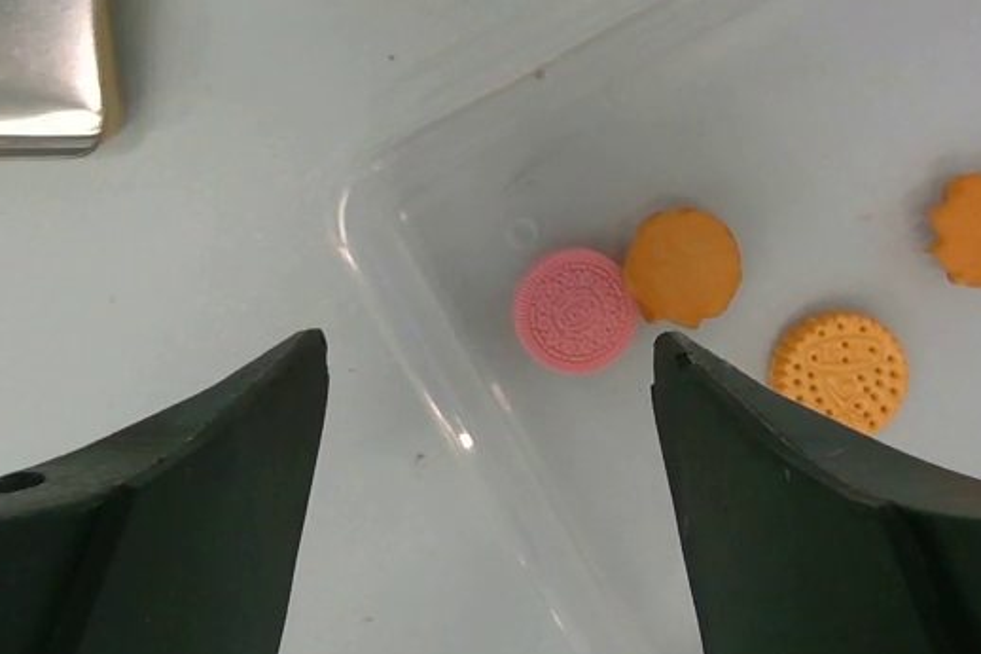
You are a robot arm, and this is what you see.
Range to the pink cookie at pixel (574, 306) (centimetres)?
26.1 centimetres
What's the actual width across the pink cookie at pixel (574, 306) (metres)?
0.044 metres
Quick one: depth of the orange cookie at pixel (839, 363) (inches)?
10.4 inches
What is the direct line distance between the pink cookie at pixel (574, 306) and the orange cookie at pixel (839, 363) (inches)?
3.9 inches
